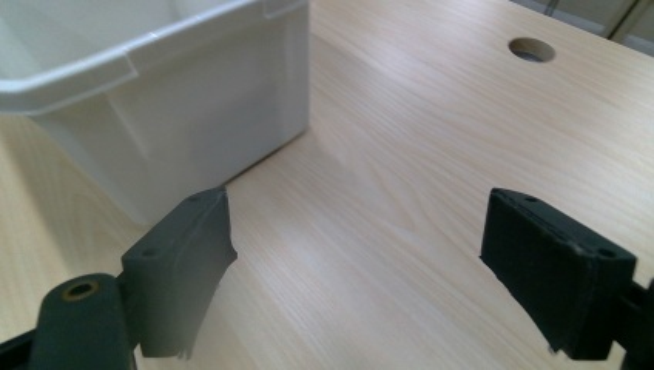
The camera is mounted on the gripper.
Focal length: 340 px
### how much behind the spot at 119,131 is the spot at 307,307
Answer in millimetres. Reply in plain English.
Depth difference is 37 millimeters.

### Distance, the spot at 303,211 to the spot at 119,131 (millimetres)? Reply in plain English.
Close to 124 millimeters.

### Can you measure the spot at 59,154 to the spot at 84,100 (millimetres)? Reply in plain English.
Somewhere around 172 millimeters.

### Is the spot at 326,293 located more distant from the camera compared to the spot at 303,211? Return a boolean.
false

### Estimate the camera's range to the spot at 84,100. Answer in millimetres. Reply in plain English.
Looks like 143 millimeters.

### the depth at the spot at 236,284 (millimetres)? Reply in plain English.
Roughly 210 millimeters.

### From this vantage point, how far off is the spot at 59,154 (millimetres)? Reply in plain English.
I'd say 272 millimeters.

